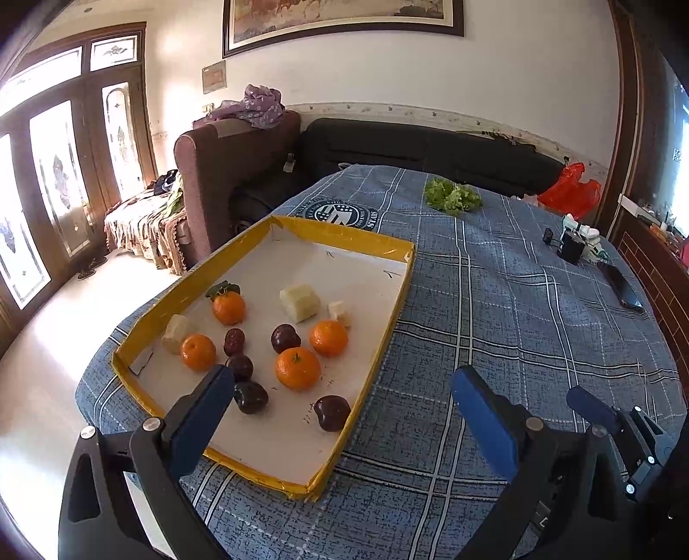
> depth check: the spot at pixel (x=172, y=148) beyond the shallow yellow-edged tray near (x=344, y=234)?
yes
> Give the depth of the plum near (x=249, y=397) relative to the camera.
about 18.4 cm
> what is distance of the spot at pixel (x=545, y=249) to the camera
about 40.8 cm
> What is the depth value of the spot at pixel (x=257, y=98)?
about 112.1 cm
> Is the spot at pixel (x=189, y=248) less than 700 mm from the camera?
no
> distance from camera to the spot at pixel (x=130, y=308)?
about 132.1 cm
